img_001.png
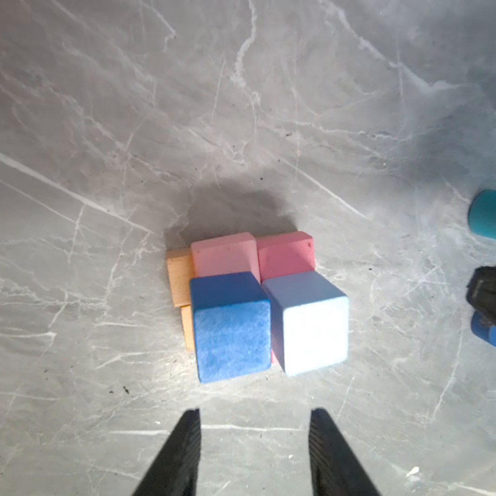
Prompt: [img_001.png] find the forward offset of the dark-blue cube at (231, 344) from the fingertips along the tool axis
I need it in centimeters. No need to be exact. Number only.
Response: 3

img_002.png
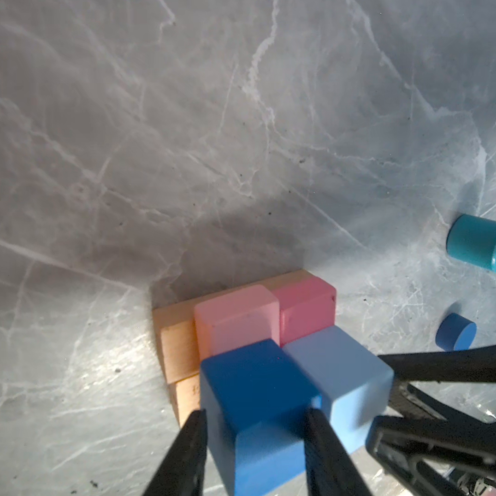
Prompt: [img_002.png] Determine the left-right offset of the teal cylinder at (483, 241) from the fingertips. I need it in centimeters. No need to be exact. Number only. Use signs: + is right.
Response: 15

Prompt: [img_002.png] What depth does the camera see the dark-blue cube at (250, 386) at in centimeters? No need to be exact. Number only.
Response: 10

